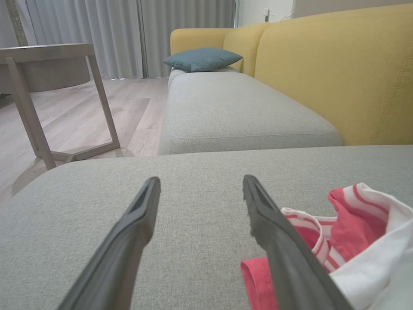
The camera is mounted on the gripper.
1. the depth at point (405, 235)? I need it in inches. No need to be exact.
about 5 inches
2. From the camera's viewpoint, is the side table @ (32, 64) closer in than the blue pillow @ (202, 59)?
yes
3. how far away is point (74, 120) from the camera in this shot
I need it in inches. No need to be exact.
about 66 inches
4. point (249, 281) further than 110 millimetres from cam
yes
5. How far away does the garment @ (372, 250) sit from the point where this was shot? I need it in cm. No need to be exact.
about 12 centimetres
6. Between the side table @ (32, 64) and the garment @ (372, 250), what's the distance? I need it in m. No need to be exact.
about 1.02 metres
